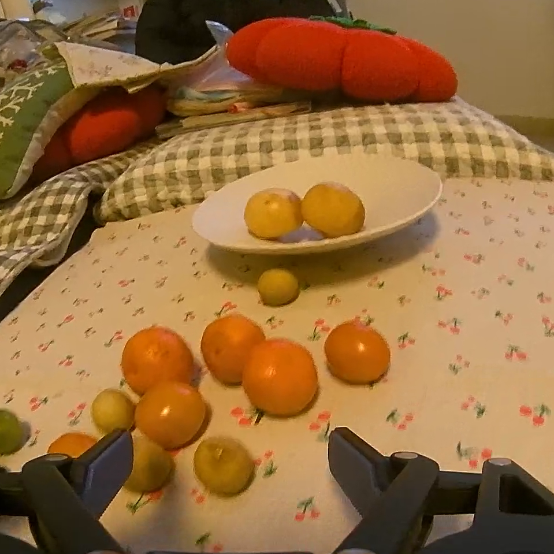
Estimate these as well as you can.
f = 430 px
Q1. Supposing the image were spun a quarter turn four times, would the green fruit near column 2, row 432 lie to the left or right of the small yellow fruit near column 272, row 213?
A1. left

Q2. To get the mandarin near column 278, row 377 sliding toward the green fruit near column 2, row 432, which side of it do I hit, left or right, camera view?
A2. right

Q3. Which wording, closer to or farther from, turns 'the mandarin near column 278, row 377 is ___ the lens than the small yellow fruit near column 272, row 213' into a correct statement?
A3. closer to

